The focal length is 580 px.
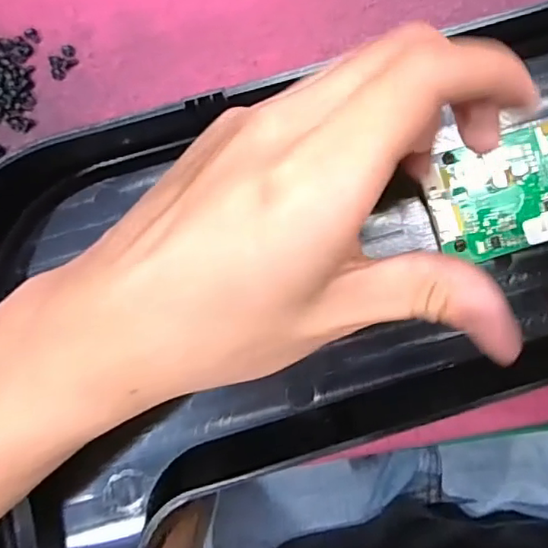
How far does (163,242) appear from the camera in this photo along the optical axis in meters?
0.16

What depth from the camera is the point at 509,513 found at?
39.8 centimetres

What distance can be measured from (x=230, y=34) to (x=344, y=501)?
295mm

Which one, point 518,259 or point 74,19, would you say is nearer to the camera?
point 518,259

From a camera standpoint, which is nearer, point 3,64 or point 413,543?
point 3,64

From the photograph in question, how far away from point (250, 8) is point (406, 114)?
15.4 centimetres

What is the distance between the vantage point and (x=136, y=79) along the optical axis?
26.0cm

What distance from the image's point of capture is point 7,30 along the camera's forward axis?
10.53 inches

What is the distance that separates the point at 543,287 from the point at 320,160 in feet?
0.48

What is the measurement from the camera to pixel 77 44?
0.864ft

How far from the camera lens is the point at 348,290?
6.27 inches

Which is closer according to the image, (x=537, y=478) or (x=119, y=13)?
(x=119, y=13)

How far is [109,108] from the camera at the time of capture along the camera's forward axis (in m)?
0.26

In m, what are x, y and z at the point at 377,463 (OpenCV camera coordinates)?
(0.072, 0.124, 0.411)

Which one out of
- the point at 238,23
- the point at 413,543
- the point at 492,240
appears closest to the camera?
the point at 492,240

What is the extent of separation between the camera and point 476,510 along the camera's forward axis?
1.287 ft

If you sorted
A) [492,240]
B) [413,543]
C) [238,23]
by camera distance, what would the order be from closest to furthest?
[492,240] < [238,23] < [413,543]

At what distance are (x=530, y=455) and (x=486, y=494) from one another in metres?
0.04

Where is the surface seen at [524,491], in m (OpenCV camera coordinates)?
(0.169, 0.143, 0.396)

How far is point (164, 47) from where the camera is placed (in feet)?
0.85

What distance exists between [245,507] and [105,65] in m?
0.31

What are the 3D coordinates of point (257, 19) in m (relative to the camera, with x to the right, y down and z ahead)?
(-0.008, -0.117, 0.255)

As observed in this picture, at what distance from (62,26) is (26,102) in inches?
1.50
